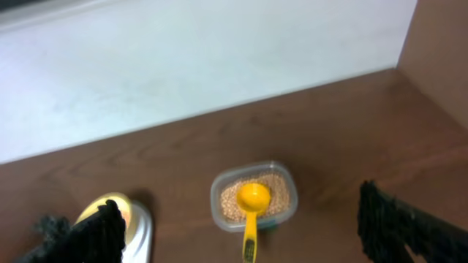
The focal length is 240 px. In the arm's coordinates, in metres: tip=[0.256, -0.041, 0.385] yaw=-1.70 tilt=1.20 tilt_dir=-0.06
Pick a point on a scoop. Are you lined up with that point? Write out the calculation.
Scoop: at (254, 197)
Going straight down, the gripper lands: below the image
Offset right in the image ≈ -0.017 m
Offset up in the image ≈ 0.185 m
Image right, in the arm's axes = (cos(yaw), sin(yaw)) = (cos(-1.70), sin(-1.70)) = (-0.129, -0.992)
Image up, in the arm's axes = (-sin(yaw), cos(yaw)) = (0.992, -0.129)
Move = offset right × image right + offset up × image up = -0.017 × (-0.129, -0.992) + 0.185 × (0.992, -0.129) = (0.186, -0.007) m
New position = tip + move = (0.256, -0.041) + (0.186, -0.007) = (0.442, -0.048) m
Distance to move = √(0.186² + (-0.007)²) = 0.186 m
Lined up (within 0.02 m)? 0.186 ≥ 0.02, so no
